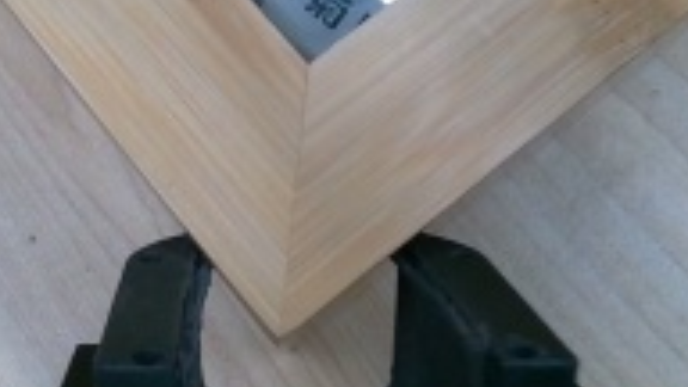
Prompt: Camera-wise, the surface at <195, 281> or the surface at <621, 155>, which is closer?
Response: Should be the surface at <195, 281>.

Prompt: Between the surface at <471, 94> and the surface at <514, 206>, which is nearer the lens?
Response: That's the surface at <471, 94>.

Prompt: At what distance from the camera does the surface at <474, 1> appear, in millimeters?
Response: That's 98 mm.

